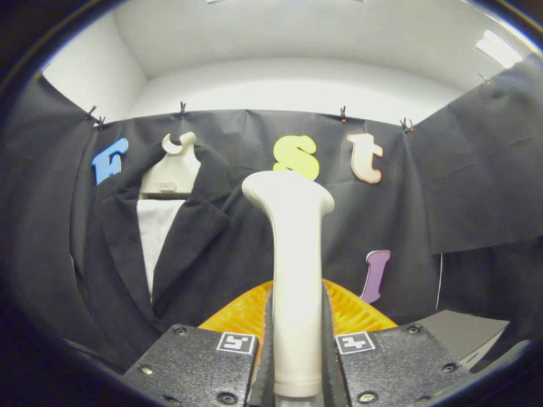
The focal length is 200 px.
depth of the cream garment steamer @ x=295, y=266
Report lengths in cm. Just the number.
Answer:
11.8
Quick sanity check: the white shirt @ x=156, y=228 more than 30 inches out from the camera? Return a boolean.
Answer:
False
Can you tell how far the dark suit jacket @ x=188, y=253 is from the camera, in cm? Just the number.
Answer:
26.1
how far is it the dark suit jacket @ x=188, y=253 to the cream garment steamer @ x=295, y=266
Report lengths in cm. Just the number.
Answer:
19.9
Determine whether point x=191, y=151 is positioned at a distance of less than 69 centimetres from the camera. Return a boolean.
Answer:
True
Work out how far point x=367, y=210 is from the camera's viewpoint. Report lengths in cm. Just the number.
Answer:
83.9
